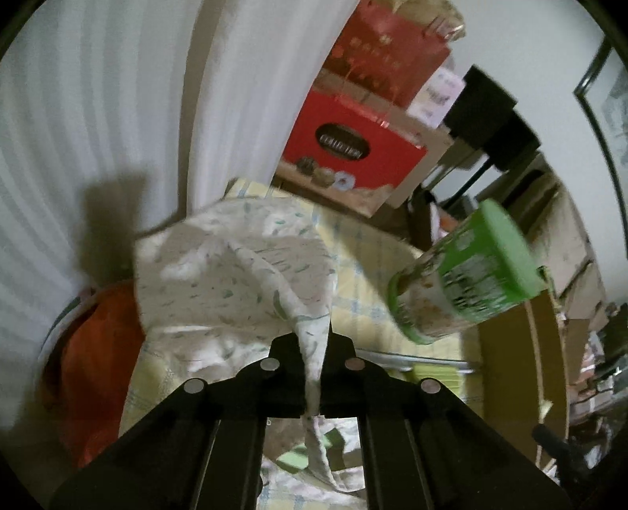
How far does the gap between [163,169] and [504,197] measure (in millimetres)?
1223

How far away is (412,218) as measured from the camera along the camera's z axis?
0.76 meters

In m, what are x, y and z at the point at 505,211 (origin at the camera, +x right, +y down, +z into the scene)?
(0.873, -0.199, 0.854)

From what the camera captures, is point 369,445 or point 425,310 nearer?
point 369,445

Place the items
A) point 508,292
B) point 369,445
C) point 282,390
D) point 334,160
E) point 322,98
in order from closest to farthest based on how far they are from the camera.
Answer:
point 369,445, point 282,390, point 508,292, point 322,98, point 334,160

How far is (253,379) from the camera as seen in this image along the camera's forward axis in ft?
0.23

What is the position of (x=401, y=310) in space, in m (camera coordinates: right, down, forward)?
(0.092, 0.058, 0.241)

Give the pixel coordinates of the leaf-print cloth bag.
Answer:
(241, 276)

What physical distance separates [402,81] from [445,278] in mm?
470

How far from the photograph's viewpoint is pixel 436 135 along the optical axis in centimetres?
48.6

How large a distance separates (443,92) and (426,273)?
1.666ft

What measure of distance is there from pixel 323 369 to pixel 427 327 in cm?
18.3

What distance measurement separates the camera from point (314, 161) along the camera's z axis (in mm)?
513

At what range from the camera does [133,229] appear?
0.23 meters

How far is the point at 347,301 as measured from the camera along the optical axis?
0.24m

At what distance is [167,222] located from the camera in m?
0.26

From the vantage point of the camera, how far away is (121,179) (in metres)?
0.17

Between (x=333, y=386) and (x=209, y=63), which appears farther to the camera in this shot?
(x=209, y=63)
